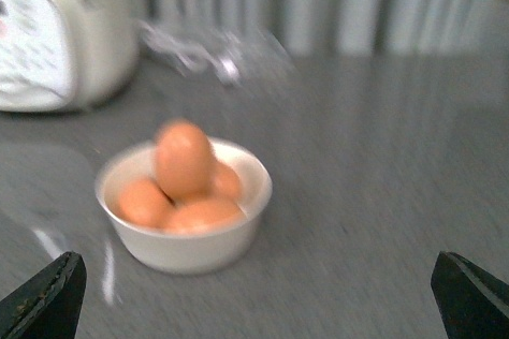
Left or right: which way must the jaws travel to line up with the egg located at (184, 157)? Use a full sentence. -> With the gripper as reference, the egg located at (184, 157) sits to the left.
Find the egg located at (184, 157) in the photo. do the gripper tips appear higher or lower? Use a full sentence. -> In the photo, the gripper tips appear lower than the egg located at (184, 157).
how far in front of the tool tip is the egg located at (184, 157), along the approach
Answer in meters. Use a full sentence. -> To be level with the egg located at (184, 157), the gripper must still advance 0.160 meters.
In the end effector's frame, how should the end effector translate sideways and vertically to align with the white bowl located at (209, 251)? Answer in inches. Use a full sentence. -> The in-plane displacement from the gripper axis to the white bowl located at (209, 251) amounts to 0.5 inches to the left and 3.7 inches down.
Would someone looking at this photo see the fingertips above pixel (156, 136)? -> No.
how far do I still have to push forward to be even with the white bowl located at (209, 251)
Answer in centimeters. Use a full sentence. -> The white bowl located at (209, 251) lies ahead of the gripper tips, along the gripper axis, by 11.1 centimeters.
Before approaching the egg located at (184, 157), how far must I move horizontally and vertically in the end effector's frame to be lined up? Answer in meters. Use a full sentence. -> To line the gripper up with the egg located at (184, 157) in its own frame, it should move 0.029 meters to the left and 0.059 meters down.
